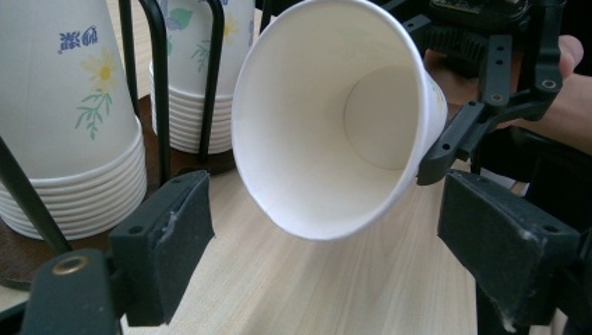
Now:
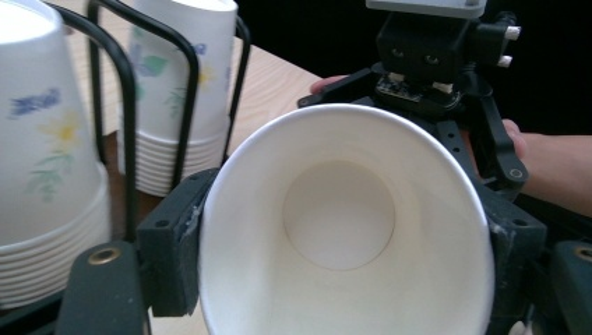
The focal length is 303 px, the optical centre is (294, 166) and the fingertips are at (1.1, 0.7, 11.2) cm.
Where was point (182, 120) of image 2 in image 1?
[208, 74]
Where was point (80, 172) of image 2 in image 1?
[118, 114]
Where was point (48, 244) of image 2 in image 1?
[93, 181]
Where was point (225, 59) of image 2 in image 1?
[248, 11]
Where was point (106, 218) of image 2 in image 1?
[143, 165]
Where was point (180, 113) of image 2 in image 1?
[206, 67]
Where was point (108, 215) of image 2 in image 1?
[144, 164]
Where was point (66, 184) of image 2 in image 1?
[106, 124]
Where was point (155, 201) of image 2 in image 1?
[186, 157]
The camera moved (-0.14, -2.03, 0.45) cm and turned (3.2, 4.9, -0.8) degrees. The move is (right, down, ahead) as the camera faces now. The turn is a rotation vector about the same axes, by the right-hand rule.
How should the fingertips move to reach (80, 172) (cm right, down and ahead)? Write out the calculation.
Same point in image 1: (118, 114)
Lens distortion: small
With the camera's turn undone = (118, 114) rotated by (-3.2, -4.9, 0.8) degrees = (84, 126)
Disparity in y = 126 - 172 = -46 px
Pixels from centre = 126 - 166 = -40 px
Depth = (focal length * move down - pixels from centre * move ahead) / disparity = (303 * (-2.03) - (-40) * 0.45) / (-46) = (-615.09 - (-18)) / (-46) = -597.09 / (-46) = 13.0 cm
Right of the camera = (x - centre x) * depth / focal length = (80 - 294) * 13.0 / 303 = -9.2 cm
Down from the camera = (y - centre y) * depth / focal length = (172 - 166) * 13.0 / 303 = 0.3 cm
Offset = (right, down, depth) - fingertips = (-9.2, 0.3, 13.0) - (1.1, 0.7, 11.2) = (-10.3, -0.4, 1.8) cm
Between the fingers? no
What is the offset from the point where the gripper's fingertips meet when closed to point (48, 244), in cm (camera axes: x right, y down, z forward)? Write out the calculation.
Same point in image 1: (93, 181)
Lens distortion: small
With the camera's turn undone = (93, 181) rotated by (-3.2, -4.9, 0.8) degrees = (52, 196)
Disparity in y = 196 - 244 = -48 px
Pixels from centre = 196 - 166 = 30 px
Depth = (focal length * move down - pixels from centre * move ahead) / disparity = (303 * (-2.03) - 30 * 0.45) / (-48) = (-615.09 - 13.5) / (-48) = -628.59 / (-48) = 13.1 cm
Right of the camera ≈ -10.8 cm
Down from the camera ≈ 3.4 cm
Offset = (right, down, depth) - fingertips = (-10.8, 3.4, 13.1) - (1.1, 0.7, 11.2) = (-11.9, 2.7, 1.9) cm
Between the fingers? no
